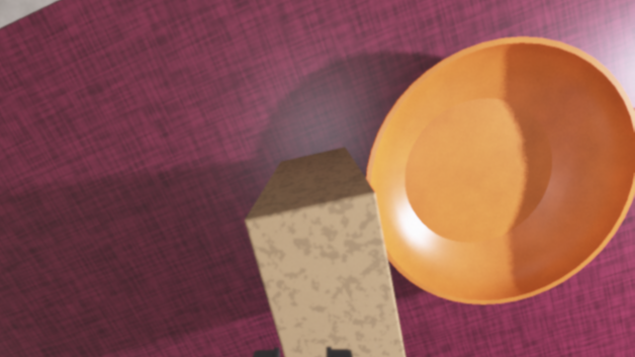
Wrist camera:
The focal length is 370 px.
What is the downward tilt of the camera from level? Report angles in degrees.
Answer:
79
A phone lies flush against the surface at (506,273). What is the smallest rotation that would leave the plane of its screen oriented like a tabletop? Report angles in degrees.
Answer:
48
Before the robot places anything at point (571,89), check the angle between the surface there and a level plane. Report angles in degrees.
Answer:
45
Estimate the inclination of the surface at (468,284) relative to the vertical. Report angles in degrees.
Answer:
31
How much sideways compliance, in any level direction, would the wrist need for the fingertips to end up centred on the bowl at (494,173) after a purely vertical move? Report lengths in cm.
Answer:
13
